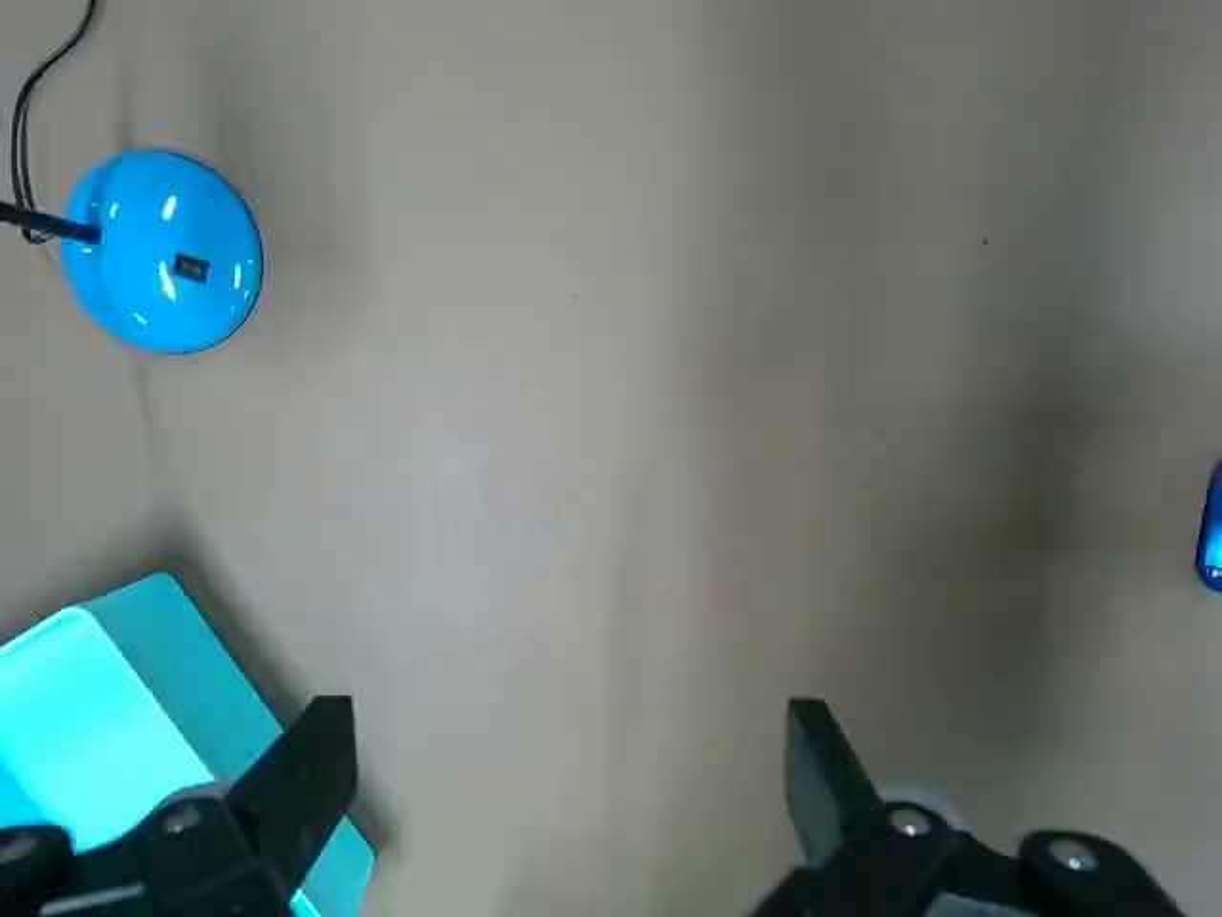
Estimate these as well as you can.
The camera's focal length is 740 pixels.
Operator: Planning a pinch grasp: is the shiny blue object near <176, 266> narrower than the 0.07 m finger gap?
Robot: No.
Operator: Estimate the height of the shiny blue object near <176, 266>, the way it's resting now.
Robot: In this pose, the height of the shiny blue object near <176, 266> is 0.027 m.
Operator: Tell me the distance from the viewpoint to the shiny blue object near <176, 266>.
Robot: In camera coordinates, the shiny blue object near <176, 266> has a depth of 0.513 m.
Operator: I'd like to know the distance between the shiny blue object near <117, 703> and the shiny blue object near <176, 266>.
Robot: The shiny blue object near <176, 266> lies at a distance from the shiny blue object near <117, 703> of about 0.357 m.
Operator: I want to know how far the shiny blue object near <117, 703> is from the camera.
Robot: The distance between the lens and the shiny blue object near <117, 703> is 0.597 m.
